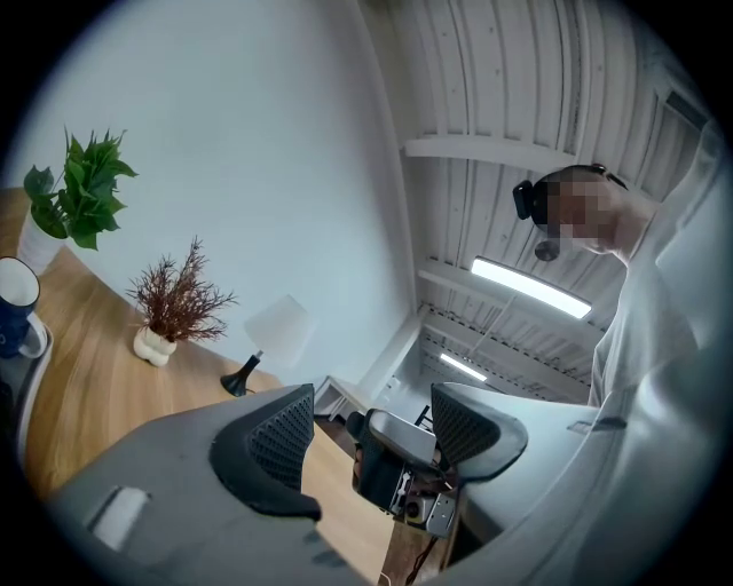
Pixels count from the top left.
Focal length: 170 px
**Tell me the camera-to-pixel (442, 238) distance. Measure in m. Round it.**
About 2.2 m

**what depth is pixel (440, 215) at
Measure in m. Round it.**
About 2.0 m

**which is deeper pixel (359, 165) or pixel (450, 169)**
Pixel (450, 169)

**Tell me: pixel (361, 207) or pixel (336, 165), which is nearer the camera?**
Pixel (336, 165)

